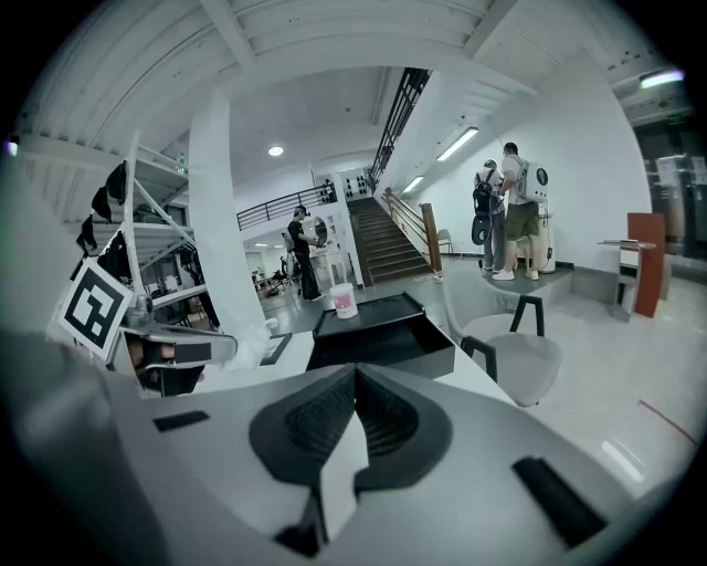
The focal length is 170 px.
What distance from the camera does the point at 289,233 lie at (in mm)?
2769

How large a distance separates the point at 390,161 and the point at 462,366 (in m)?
4.92

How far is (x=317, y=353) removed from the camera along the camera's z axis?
32.0 cm

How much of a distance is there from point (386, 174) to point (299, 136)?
3.83 meters

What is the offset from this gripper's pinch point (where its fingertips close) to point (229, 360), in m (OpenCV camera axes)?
(-0.138, 0.036, 0.045)

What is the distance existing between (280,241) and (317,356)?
7.22 meters

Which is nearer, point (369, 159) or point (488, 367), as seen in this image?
point (488, 367)

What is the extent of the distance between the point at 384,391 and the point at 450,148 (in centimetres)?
389.6

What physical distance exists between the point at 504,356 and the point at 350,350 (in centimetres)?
72.3

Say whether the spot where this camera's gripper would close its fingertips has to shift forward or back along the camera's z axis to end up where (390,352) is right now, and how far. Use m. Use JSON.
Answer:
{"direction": "forward", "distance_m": 0.228}

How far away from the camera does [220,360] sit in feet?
0.47

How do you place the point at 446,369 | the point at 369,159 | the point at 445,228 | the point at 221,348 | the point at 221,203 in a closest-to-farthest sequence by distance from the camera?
the point at 221,348
the point at 446,369
the point at 221,203
the point at 445,228
the point at 369,159

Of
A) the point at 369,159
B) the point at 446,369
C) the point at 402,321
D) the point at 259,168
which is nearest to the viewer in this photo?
the point at 446,369

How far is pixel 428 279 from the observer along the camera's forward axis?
9.045 ft

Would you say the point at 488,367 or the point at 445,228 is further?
the point at 445,228

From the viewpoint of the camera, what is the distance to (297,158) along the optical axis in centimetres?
603.0

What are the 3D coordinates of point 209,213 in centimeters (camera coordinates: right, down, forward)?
(-98.4, -45.6, 84.9)

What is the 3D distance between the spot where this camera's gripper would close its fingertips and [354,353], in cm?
26.3

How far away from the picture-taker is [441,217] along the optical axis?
4.34 metres

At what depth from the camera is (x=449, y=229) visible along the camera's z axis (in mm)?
4173

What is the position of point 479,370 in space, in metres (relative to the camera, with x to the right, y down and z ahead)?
(0.202, 0.146, 0.219)

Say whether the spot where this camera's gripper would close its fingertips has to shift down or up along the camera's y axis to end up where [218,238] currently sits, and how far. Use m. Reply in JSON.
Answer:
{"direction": "up", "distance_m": 0.349}

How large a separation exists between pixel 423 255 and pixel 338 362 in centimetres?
351.7

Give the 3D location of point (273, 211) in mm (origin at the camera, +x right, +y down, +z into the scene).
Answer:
(-3641, -3076, 6496)

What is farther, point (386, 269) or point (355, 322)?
point (386, 269)

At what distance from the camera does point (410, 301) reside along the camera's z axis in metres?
0.41

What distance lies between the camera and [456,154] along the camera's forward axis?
2.91m
